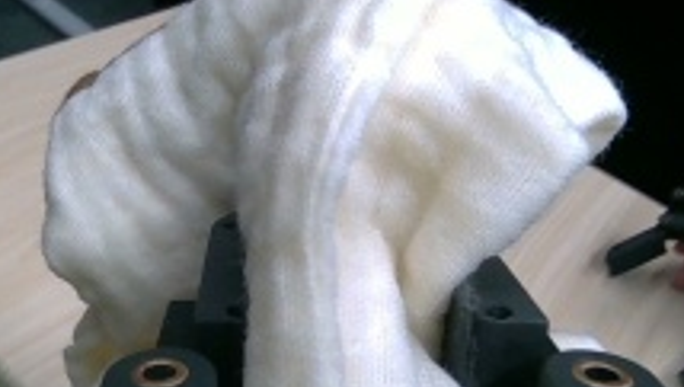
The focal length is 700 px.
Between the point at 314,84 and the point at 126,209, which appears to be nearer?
the point at 314,84

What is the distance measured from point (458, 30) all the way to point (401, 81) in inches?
0.43

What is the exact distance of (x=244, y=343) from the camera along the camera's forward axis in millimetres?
77

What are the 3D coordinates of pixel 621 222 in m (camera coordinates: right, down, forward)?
(0.210, 0.022, 0.544)

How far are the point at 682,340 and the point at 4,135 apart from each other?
45.9 centimetres

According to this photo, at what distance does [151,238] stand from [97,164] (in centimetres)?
1.5

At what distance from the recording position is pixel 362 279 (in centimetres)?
7.7

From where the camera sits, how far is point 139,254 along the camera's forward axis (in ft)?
0.362

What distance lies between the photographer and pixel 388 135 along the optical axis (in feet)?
0.275

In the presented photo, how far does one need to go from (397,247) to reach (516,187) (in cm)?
1.6

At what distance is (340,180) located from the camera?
0.080 m

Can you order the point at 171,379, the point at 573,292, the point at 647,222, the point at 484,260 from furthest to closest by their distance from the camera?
the point at 647,222 > the point at 573,292 > the point at 484,260 > the point at 171,379

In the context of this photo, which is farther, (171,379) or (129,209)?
(129,209)

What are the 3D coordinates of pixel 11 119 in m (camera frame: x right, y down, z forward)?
(-0.225, -0.050, 0.455)

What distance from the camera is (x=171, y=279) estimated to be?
11.3 cm

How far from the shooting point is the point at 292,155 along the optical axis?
0.082 metres

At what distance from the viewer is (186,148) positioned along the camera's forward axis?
0.355 feet

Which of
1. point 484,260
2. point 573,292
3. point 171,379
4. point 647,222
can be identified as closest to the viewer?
point 171,379

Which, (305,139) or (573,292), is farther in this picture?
(573,292)

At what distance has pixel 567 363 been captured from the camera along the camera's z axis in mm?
77

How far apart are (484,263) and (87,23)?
6.421 ft

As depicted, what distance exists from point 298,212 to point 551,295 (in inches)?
16.17

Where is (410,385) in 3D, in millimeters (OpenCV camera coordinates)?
(7, 20, 71)
